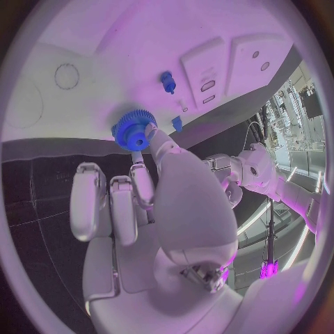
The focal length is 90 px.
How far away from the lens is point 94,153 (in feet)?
0.608

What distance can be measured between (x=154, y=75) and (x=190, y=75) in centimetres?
4.3

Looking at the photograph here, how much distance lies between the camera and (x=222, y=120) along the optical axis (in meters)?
0.311

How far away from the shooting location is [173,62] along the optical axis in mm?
75

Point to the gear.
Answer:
[132,130]

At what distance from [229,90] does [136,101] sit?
0.167 metres

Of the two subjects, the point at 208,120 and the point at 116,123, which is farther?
the point at 208,120

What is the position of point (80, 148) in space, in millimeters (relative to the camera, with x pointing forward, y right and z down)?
(140, -162, -28)

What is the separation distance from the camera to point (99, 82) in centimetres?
6.3

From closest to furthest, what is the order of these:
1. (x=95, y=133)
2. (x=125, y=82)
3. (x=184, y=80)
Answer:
(x=125, y=82)
(x=184, y=80)
(x=95, y=133)

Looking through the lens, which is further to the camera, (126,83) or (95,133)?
(95,133)

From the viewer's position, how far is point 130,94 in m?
0.097

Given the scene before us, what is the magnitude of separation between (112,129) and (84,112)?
5.5 centimetres

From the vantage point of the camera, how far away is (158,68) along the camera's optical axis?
7.8cm

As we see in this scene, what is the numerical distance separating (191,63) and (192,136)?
12.92 inches

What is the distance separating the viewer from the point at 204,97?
138 millimetres

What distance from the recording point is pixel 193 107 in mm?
175

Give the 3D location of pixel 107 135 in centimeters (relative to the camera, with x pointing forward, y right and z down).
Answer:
(14.8, -10.2, -4.5)
